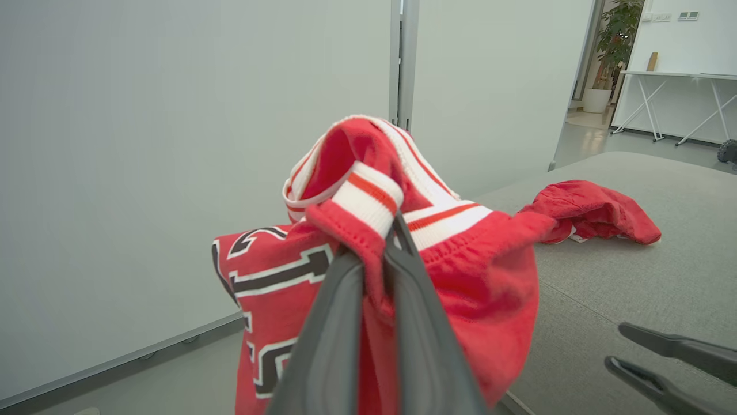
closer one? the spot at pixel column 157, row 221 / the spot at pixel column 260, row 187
the spot at pixel column 157, row 221
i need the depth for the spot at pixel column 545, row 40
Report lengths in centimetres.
~98.7 centimeters
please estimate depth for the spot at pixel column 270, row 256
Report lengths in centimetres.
~10.7 centimeters
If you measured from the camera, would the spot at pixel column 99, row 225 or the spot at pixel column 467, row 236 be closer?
the spot at pixel column 467, row 236
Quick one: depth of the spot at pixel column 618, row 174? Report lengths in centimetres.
~76.5 centimeters
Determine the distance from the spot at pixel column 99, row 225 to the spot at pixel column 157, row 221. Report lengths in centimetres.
~8.5 centimeters
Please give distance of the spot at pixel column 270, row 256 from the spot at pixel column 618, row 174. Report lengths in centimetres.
~99.0 centimeters
